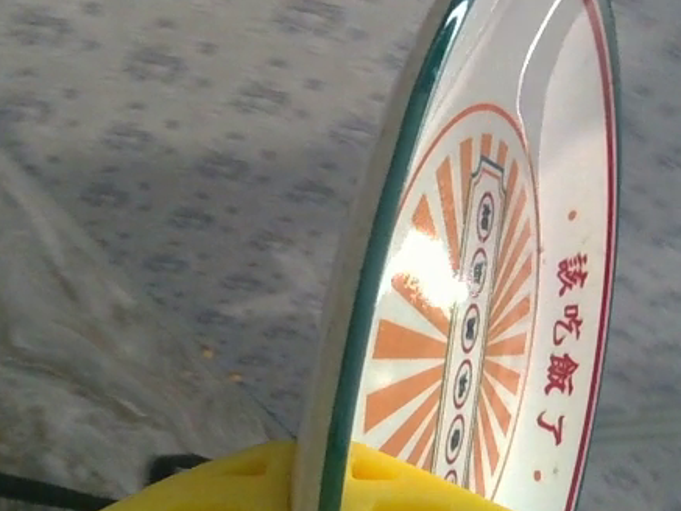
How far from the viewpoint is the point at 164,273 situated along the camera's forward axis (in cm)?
69.0

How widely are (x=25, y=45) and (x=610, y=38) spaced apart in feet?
1.446

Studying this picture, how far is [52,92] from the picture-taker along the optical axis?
0.489m

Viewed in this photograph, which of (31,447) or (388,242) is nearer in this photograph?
(388,242)

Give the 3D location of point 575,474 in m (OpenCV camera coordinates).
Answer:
(0.081, 0.076, 0.217)

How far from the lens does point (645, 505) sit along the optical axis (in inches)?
35.34

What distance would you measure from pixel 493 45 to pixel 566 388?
13.3cm

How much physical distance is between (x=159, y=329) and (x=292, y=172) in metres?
0.271

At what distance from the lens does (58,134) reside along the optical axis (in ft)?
1.726

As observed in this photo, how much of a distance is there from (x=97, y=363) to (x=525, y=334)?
1.626ft

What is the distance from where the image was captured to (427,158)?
122mm

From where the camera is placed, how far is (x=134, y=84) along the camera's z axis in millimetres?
483

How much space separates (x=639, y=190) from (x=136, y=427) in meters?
0.544

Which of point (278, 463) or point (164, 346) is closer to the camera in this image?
point (278, 463)

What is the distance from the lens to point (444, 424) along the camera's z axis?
0.494 feet

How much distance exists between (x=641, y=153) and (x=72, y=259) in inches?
20.77

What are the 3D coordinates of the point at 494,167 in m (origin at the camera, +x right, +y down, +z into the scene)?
(0.037, -0.021, 0.151)

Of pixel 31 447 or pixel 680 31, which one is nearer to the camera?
pixel 680 31

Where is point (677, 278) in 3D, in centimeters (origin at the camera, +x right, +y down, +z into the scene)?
(36.2, 2.4, 68.2)

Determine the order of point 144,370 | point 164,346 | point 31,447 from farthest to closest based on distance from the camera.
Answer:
point 164,346
point 144,370
point 31,447

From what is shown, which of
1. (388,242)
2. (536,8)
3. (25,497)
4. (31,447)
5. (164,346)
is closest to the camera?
(388,242)

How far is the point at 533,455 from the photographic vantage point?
20.6cm

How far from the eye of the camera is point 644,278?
2.240ft
